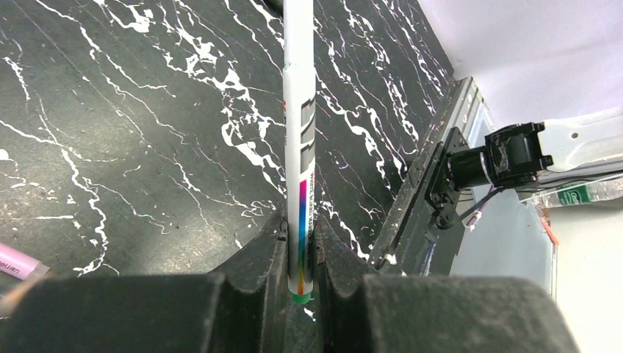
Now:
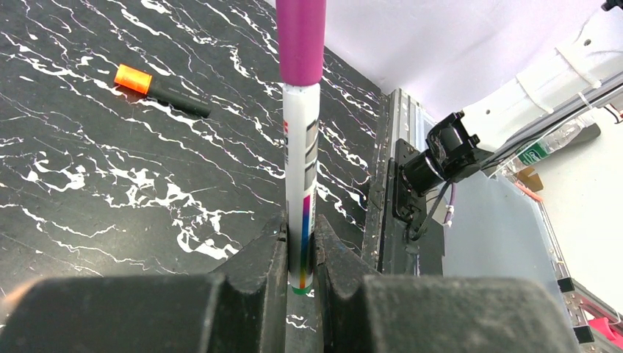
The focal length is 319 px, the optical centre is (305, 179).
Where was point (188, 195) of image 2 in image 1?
[245, 89]
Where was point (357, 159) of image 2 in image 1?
[410, 129]
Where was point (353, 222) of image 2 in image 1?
[388, 187]
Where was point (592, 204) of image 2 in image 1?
[590, 270]
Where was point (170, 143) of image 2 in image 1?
[243, 29]
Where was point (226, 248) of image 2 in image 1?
[265, 158]
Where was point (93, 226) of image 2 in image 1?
[145, 78]
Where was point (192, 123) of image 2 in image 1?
[269, 18]
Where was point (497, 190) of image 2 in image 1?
[522, 217]
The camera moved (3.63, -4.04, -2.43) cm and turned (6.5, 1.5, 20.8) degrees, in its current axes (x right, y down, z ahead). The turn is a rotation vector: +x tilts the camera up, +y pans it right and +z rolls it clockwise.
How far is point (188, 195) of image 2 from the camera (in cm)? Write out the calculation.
Same point in image 1: (245, 89)
Lens distortion: small
Without the rotation = (245, 89) rotated by (-6.5, -1.5, -20.8) degrees = (217, 154)
Shift in y = 154 - 195 = -41 px
Pixels from centre = 154 - 179 = -25 px
Depth = (focal length · move down - pixels from centre · move ahead) / shift = (319 · (-4.04) - (-25) · (-2.43)) / (-41) = (-1288.76 - 60.75) / (-41) = -1349.51 / (-41) = 32.9 cm
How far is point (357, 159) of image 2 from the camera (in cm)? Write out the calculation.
Same point in image 1: (410, 129)
Lens distortion: small
Without the rotation = (410, 129) rotated by (-6.5, -1.5, -20.8) degrees = (382, 133)
Shift in y = 133 - 159 = -26 px
Pixels from centre = 133 - 179 = -46 px
Depth = (focal length · move down - pixels from centre · move ahead) / shift = (319 · (-4.04) - (-46) · (-2.43)) / (-26) = (-1288.76 - 111.78) / (-26) = -1400.54 / (-26) = 53.9 cm
